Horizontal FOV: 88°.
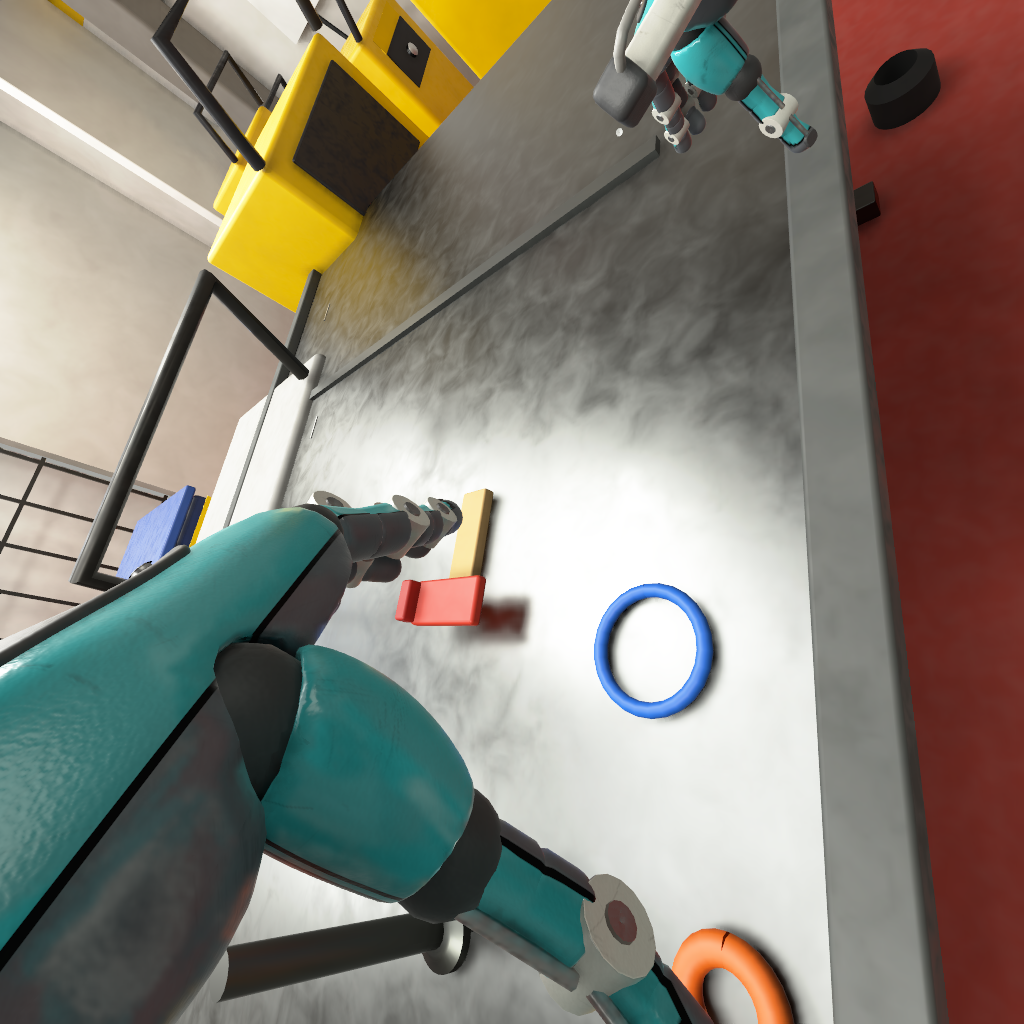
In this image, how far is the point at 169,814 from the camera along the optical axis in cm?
4.0

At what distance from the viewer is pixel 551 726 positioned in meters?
0.549

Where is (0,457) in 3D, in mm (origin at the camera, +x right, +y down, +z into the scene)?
(-4425, -471, 4551)

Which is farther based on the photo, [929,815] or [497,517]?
[929,815]

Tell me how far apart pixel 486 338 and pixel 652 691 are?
0.666 m

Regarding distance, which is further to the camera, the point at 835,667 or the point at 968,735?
the point at 968,735

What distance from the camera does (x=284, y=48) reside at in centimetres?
378.3

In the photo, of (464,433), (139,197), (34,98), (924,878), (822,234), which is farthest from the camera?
(139,197)

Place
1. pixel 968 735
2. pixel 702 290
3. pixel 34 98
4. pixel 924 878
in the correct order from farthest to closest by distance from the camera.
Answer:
1. pixel 34 98
2. pixel 968 735
3. pixel 702 290
4. pixel 924 878

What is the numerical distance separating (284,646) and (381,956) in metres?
0.594

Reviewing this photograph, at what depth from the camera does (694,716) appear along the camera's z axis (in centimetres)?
44.7

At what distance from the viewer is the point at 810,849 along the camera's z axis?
361 mm

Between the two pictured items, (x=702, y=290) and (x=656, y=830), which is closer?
(x=656, y=830)

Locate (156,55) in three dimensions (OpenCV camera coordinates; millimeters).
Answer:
(-2473, -3176, 3660)

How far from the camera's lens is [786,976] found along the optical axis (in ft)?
1.140

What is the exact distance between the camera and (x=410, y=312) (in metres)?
1.221

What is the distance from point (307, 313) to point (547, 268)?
1.389 m

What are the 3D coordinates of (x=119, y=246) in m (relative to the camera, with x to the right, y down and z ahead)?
(-3.816, -2.581, 5.114)

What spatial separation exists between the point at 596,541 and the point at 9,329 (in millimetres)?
6030

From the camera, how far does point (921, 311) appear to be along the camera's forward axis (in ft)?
4.258

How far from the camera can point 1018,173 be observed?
1.245 meters

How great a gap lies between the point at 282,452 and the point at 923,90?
2015mm

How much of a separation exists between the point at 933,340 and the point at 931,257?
0.802ft
